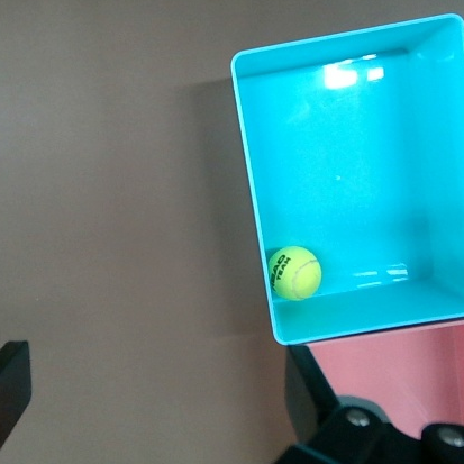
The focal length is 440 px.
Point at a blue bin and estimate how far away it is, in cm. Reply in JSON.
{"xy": [358, 118], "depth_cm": 54.7}
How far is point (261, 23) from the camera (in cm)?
53.8
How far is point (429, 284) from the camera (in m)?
0.55
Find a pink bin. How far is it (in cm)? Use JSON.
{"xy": [448, 371], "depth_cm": 57.6}
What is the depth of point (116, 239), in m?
0.57
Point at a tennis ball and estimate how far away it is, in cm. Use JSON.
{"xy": [293, 266], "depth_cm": 51.4}
